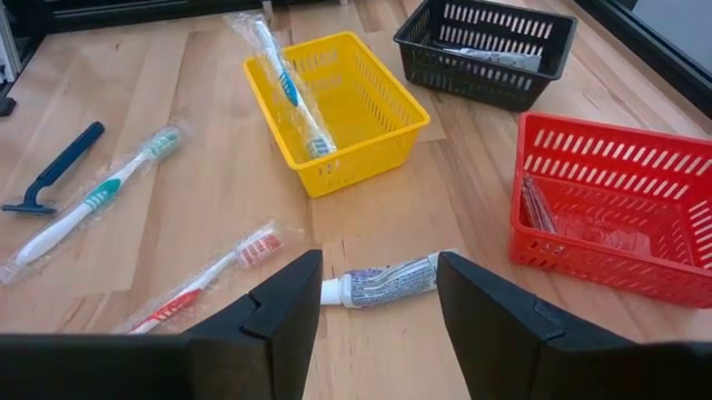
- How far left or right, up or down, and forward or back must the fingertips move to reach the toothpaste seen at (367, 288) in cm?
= 0.1 left, 8.1 down, 10.8 forward
